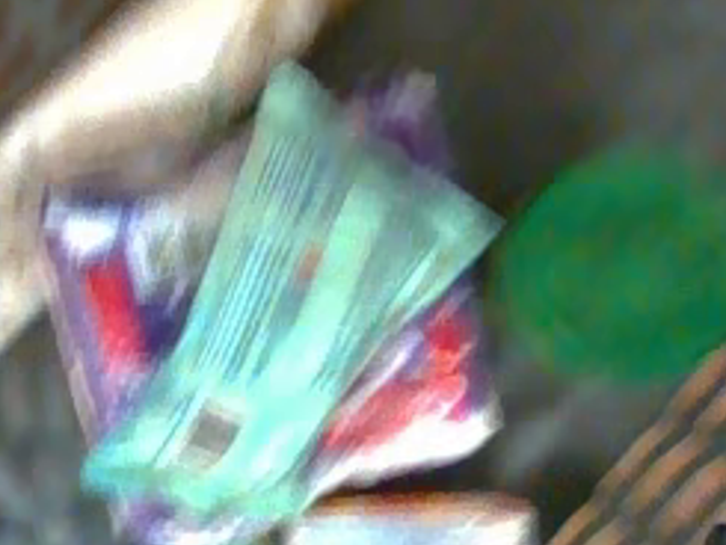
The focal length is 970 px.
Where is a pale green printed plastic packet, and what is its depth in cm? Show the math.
Location: (351, 232)
Opposite edges: (212, 509), (386, 149)
Apparent size = √((386 − 212)² + (509 − 149)²) = 400 px
Physical size ≈ 11.4 cm
Distance from the camera = focal length × physical size ÷ apparent size = 970 × 11.4 ÷ 400 = 27.6 cm
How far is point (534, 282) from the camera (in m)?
0.273
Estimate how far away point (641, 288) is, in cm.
27.1
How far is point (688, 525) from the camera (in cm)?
27.2
